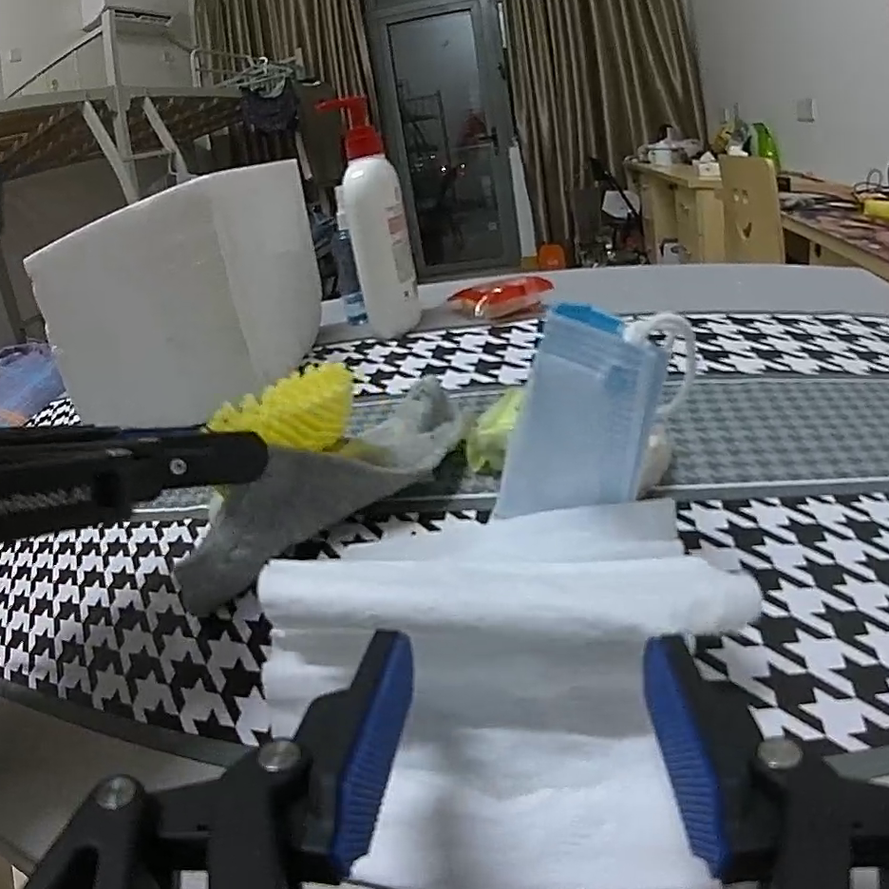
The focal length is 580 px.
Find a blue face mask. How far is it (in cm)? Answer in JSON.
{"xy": [596, 384], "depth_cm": 15.8}
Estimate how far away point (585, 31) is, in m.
2.809
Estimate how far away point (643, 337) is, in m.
0.150
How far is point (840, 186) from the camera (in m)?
1.538
